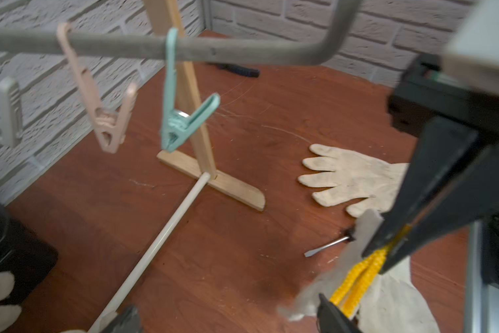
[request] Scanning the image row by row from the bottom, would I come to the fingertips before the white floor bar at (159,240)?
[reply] yes
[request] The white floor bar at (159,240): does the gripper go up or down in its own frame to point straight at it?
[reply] down
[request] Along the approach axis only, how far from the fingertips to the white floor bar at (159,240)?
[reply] 0.210m
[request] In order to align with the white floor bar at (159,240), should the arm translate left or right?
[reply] left
